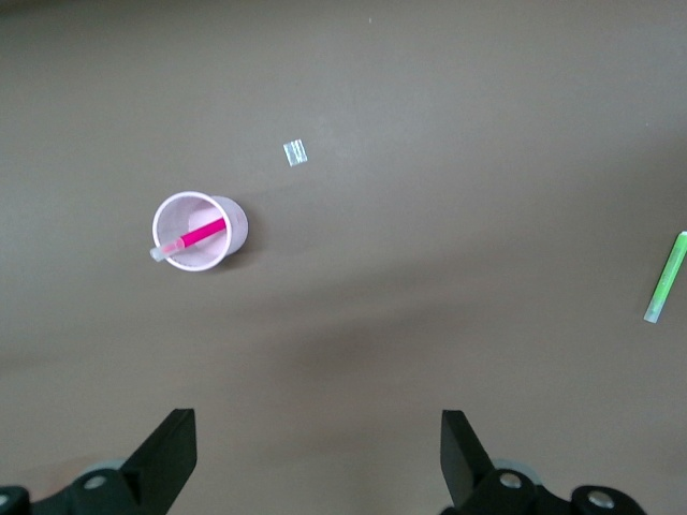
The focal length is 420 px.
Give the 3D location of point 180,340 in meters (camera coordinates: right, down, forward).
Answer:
(-0.237, 0.112, 0.593)

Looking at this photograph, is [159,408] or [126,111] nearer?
[126,111]

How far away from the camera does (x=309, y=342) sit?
1.942 ft

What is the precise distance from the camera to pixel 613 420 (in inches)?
23.95

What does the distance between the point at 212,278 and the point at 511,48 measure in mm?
495

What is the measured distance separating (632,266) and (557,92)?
0.849 ft

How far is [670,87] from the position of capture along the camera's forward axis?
1.733 feet

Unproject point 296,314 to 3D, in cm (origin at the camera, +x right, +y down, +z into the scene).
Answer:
(-7.0, 7.4, 58.5)

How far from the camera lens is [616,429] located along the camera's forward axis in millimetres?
611

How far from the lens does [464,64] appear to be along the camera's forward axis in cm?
52.6

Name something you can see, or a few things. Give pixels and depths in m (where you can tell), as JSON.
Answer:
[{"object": "small clear scrap", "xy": [295, 153]}, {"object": "cup", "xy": [234, 221], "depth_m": 0.507}, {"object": "marker", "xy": [200, 235], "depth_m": 0.507}]

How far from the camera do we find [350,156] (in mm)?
547

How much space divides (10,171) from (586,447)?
0.905m

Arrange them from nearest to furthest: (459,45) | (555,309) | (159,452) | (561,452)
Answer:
(159,452) < (459,45) < (555,309) < (561,452)

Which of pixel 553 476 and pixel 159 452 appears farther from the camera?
pixel 553 476

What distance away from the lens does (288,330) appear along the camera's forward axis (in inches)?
23.20

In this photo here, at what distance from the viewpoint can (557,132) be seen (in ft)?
1.769

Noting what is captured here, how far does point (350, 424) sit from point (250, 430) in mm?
149
